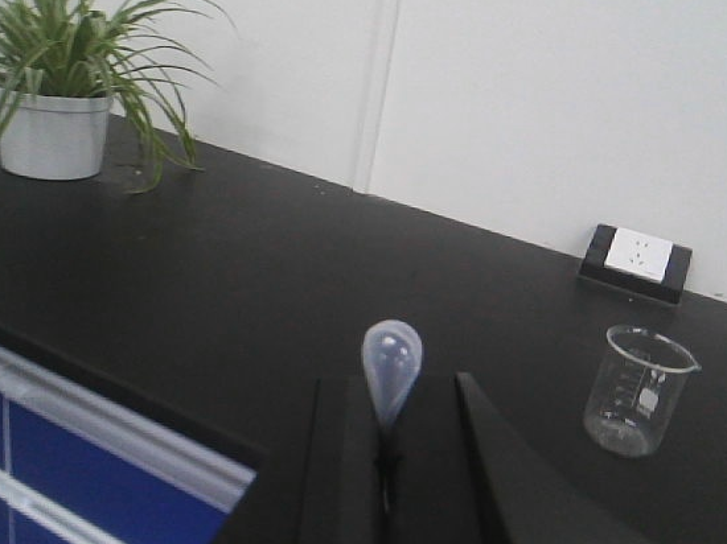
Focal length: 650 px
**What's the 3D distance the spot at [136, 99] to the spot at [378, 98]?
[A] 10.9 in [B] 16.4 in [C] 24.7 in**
B

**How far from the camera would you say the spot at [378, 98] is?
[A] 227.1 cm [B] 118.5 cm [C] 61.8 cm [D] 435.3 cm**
B

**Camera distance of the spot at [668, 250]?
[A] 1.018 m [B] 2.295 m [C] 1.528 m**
A

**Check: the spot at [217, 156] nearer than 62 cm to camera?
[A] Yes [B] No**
B

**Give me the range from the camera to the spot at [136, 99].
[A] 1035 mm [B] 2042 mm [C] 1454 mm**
A

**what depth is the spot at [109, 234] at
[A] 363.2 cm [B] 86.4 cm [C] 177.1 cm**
B

